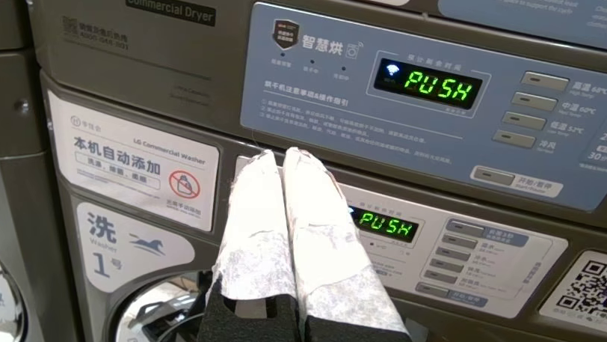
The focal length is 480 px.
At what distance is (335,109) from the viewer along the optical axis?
0.379m

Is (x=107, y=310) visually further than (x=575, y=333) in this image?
Yes

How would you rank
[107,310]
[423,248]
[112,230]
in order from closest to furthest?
[423,248]
[112,230]
[107,310]

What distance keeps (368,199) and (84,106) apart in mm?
276

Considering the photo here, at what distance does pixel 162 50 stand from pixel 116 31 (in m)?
0.043

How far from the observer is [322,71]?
0.363 m

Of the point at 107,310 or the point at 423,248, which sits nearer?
the point at 423,248

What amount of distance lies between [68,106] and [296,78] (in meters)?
0.234

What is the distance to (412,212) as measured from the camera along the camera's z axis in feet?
1.385

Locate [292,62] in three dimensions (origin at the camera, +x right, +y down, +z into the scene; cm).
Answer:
(-0.9, -8.0, 36.4)

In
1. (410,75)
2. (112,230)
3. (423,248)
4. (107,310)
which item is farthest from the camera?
(107,310)

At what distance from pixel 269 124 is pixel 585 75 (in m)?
0.218

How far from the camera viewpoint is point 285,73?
0.370 meters

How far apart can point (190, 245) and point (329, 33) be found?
10.83 inches

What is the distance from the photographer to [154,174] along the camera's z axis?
46.1 centimetres

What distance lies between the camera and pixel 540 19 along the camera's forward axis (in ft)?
1.050

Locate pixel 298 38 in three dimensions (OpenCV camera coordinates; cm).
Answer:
(-0.5, -9.5, 35.2)

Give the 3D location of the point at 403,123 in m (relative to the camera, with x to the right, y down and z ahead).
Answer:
(0.073, -0.036, 0.375)

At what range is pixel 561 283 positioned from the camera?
44.2cm

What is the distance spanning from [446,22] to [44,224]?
55.0 centimetres

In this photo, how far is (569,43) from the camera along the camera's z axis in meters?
0.326

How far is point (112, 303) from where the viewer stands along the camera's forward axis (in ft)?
1.991

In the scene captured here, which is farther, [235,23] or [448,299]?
[448,299]
